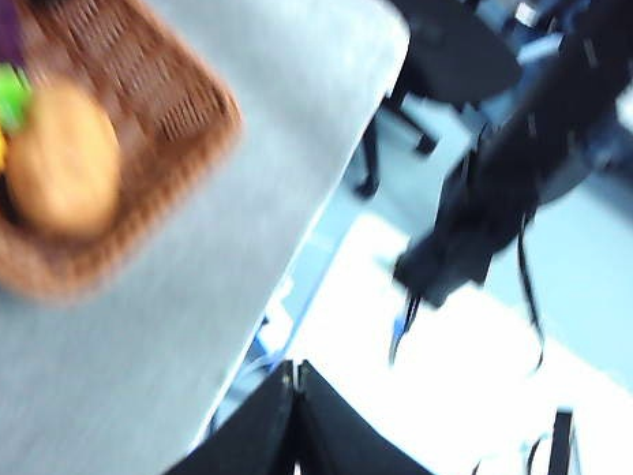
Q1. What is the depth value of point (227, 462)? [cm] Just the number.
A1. 8.6

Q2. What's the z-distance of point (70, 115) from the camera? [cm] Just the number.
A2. 37.2

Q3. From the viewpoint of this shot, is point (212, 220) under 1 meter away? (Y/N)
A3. Y

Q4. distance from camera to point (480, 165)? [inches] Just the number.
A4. 18.5

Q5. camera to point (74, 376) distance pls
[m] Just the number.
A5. 0.378

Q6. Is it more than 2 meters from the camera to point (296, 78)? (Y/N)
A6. N

